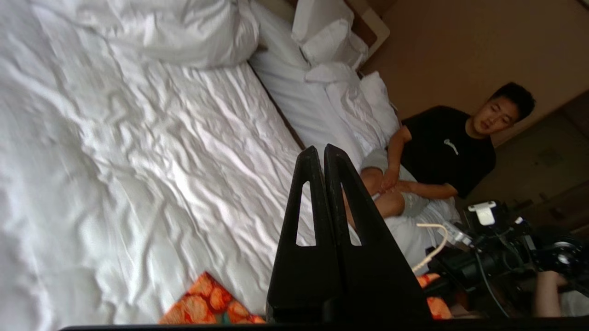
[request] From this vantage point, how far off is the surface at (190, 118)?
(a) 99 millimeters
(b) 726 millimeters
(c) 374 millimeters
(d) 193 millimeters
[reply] (b)
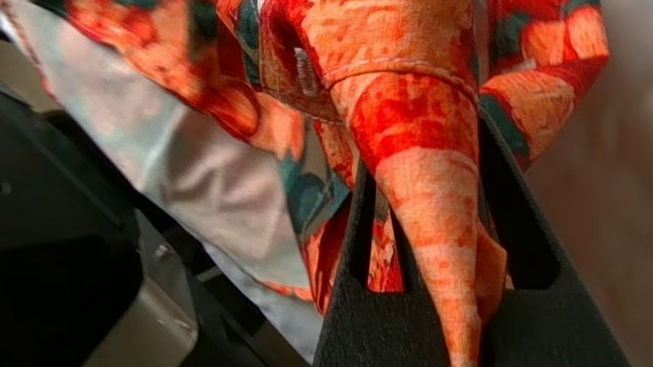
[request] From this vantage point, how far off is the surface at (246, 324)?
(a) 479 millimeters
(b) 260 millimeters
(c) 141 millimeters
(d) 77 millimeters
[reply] (a)
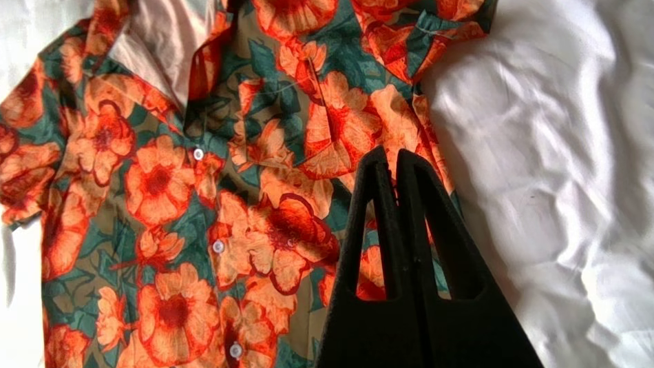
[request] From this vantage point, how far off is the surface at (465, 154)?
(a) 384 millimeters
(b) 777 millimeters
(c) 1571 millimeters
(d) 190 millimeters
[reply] (a)
